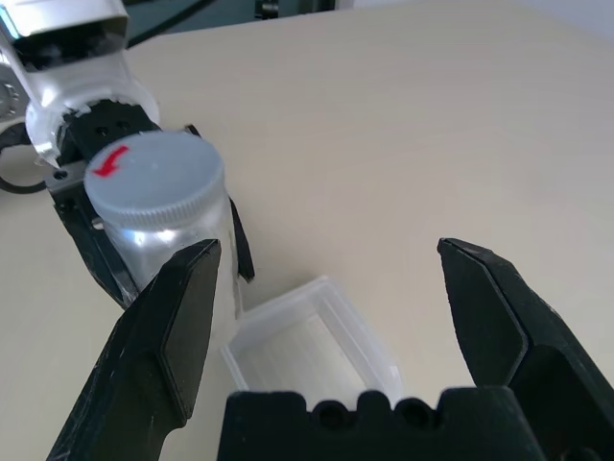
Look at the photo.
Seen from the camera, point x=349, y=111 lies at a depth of 575 mm.
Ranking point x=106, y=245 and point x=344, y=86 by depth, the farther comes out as point x=344, y=86.
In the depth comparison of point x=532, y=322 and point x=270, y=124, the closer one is point x=532, y=322.
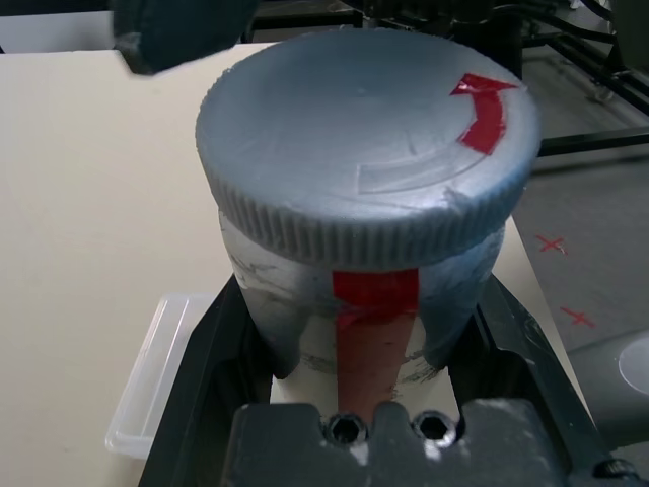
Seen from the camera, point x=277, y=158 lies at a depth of 59 mm.
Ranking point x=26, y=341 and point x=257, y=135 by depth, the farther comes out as point x=26, y=341.
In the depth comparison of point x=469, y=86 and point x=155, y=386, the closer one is point x=469, y=86.
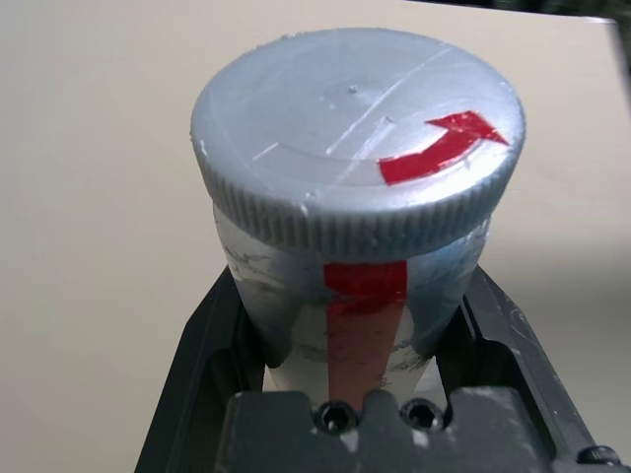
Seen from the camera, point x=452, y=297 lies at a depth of 77 mm.
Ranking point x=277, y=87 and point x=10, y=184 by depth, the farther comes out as point x=10, y=184.
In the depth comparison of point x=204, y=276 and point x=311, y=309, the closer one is point x=311, y=309.
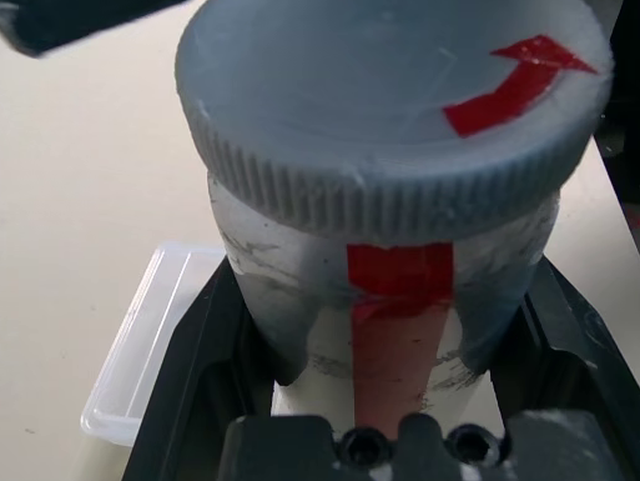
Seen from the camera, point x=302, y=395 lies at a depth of 98 mm.
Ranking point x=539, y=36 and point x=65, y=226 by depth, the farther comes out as point x=65, y=226.
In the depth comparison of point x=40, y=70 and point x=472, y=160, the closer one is point x=472, y=160.
